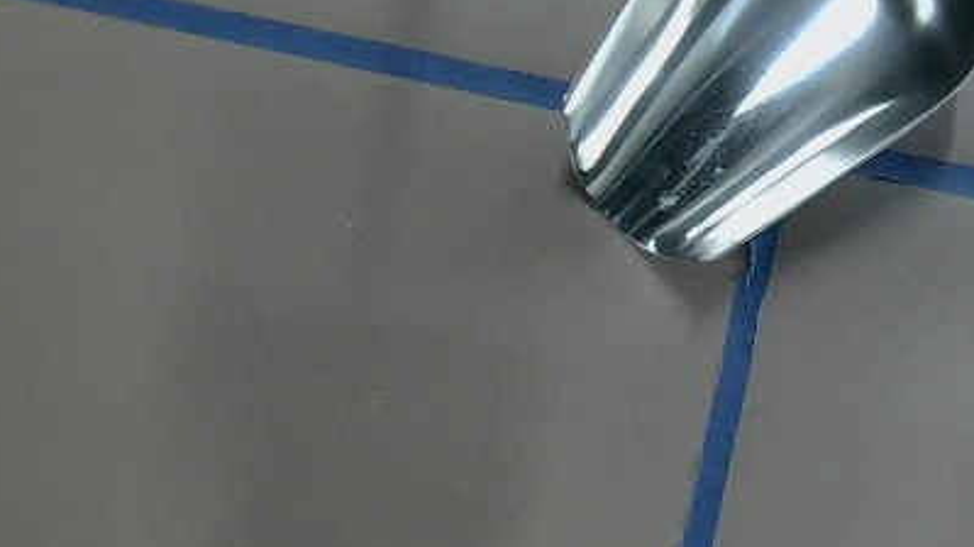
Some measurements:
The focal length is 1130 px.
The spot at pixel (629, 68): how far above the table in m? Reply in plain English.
The spot at pixel (629, 68) is 0.02 m above the table.
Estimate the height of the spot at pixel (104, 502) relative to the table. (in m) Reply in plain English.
Relative to the table, the height of the spot at pixel (104, 502) is 0.00 m.
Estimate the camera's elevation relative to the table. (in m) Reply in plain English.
The lens's height over the table is 0.37 m.
